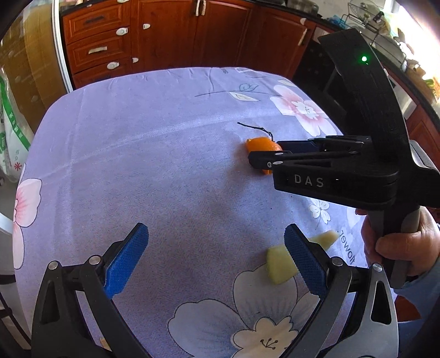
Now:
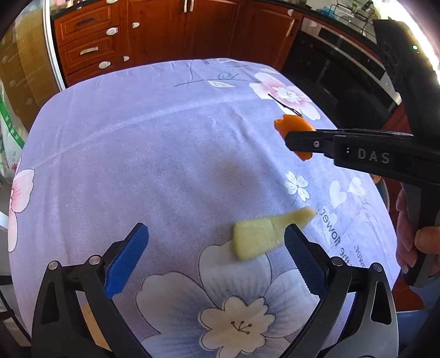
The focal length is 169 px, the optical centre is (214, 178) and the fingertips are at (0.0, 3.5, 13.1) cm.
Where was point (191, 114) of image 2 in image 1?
[217, 129]
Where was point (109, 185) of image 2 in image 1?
[132, 207]
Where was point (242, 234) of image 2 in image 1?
[275, 260]
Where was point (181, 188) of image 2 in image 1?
[214, 213]
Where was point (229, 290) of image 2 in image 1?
[260, 312]
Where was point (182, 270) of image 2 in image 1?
[217, 297]
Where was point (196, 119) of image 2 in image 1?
[222, 136]
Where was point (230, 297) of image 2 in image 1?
[261, 318]
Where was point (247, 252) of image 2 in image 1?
[279, 277]
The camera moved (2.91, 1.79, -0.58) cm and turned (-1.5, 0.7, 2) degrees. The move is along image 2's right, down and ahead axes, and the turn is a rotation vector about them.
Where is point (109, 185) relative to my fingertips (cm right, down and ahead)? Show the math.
Match in image 1: (132, 207)
Lens distortion: too large to triangulate
Depth: about 14.2 cm
Right of the camera: about -10.3 cm
Down from the camera: about 0.7 cm
Offset = (right, down, depth) - fingertips = (-10.3, 0.7, 14.2) - (0.0, 3.5, 13.1) = (-10.3, -2.8, 1.1) cm
Between the fingers? no
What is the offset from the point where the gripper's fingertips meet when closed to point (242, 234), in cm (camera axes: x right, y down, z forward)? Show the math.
Match in image 1: (275, 260)
Lens distortion: too large to triangulate
Depth: about 13.5 cm
Right of the camera = (x - centre x) * depth / focal length = (242 - 214) * 13.5 / 169 = 2.2 cm
Down from the camera = (y - centre y) * depth / focal length = (234 - 178) * 13.5 / 169 = 4.5 cm
Offset = (right, down, depth) - fingertips = (2.2, 4.5, 13.5) - (0.0, 3.5, 13.1) = (2.2, 1.0, 0.4) cm
Between the fingers? maybe
